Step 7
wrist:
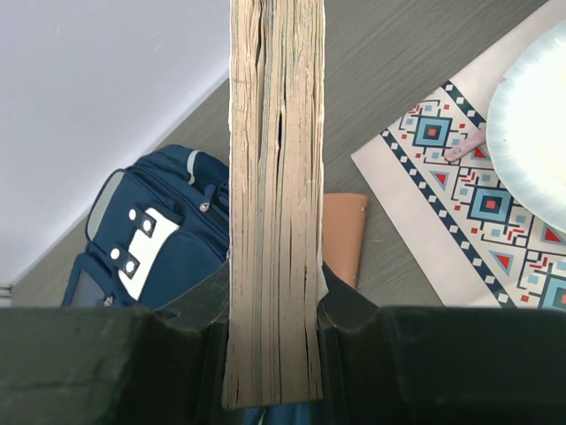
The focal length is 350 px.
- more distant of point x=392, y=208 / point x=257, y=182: point x=392, y=208
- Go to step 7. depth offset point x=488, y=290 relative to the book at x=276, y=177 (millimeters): 203
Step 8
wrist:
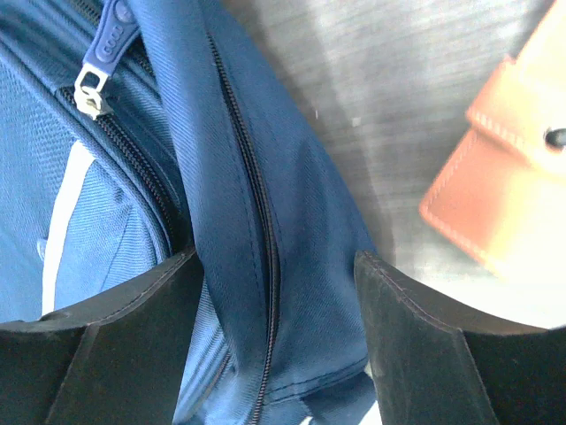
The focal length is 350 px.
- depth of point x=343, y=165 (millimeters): 171
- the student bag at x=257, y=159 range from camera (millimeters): 136
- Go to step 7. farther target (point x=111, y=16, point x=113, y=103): point x=113, y=103
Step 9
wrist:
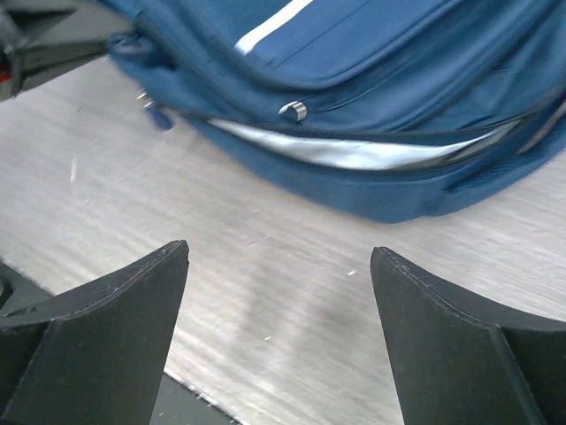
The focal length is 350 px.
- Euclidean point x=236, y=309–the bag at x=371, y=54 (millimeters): 193
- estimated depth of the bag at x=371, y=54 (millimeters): 180
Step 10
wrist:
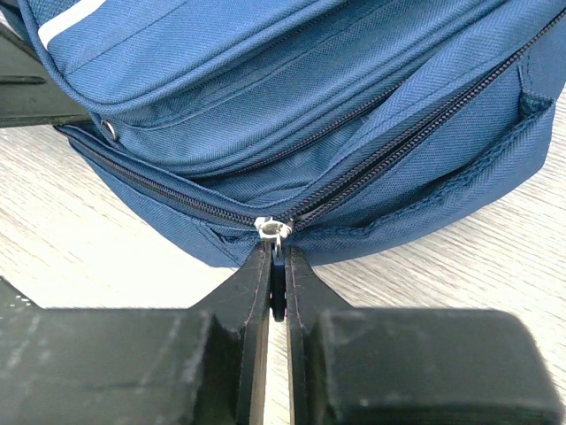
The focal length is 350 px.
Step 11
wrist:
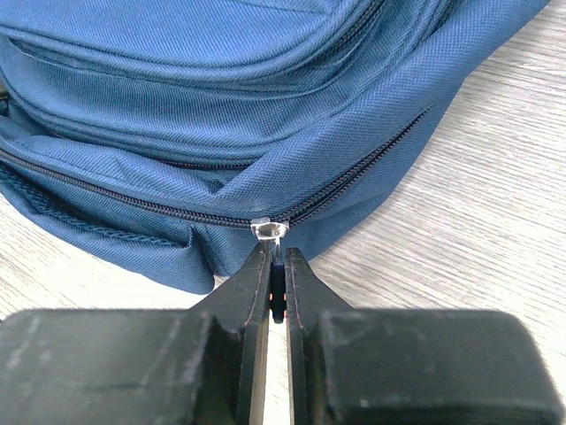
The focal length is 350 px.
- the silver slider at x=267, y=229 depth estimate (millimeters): 129
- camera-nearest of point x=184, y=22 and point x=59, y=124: point x=184, y=22
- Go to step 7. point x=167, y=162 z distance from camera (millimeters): 482
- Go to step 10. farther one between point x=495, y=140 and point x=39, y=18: point x=39, y=18
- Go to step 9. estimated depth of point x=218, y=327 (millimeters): 259
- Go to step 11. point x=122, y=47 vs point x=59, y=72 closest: point x=122, y=47
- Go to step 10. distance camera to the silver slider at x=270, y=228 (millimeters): 127
